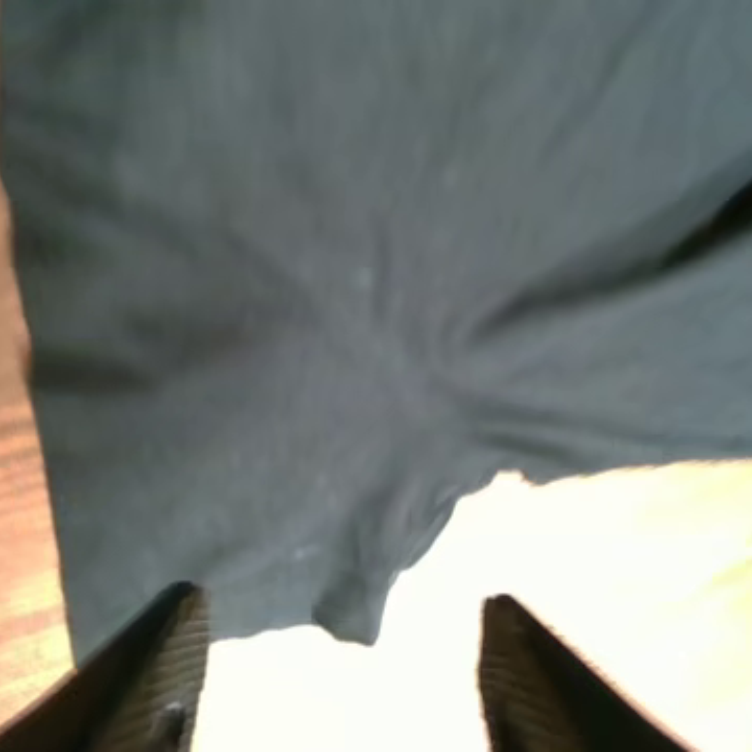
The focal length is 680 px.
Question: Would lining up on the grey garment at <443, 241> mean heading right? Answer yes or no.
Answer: yes

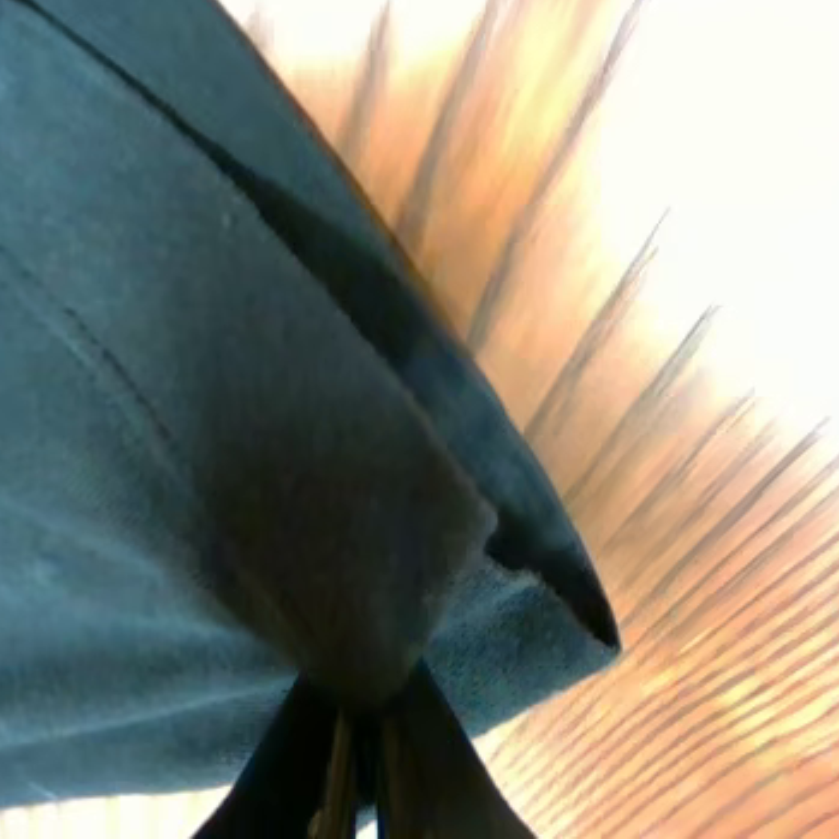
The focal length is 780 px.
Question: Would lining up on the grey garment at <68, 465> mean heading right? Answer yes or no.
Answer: no

